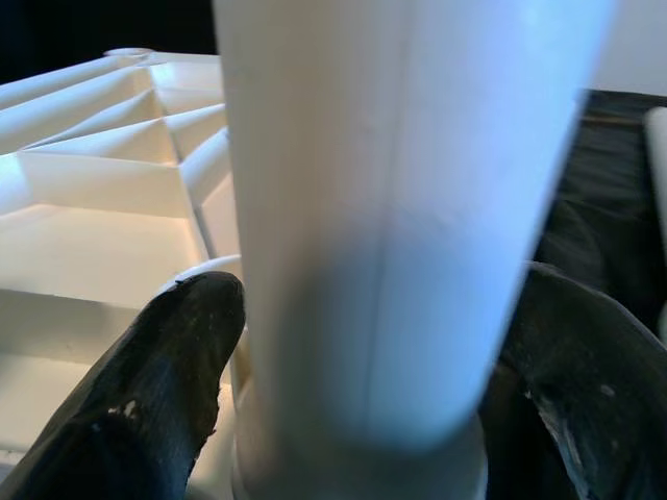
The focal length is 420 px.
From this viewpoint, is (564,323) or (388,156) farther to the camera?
(564,323)

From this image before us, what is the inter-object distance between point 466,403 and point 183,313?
51mm

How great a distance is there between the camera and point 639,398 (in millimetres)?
57

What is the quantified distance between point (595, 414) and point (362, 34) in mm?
62

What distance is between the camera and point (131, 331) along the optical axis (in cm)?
6.9

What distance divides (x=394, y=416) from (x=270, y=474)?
0.03 metres

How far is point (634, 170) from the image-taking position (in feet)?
1.10

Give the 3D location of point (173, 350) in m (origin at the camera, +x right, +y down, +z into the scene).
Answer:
(-0.026, 0.017, 0.066)

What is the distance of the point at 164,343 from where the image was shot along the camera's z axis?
0.216ft

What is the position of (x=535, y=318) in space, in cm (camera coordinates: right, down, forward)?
(3.5, 1.3, 7.4)

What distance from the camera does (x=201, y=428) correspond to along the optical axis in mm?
68

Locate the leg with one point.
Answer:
(396, 208)

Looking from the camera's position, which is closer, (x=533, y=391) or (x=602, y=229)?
(x=533, y=391)

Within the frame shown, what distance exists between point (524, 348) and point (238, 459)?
66 mm

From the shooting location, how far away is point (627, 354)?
0.06 meters

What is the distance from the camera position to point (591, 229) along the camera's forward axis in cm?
25.6

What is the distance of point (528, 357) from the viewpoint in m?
0.08
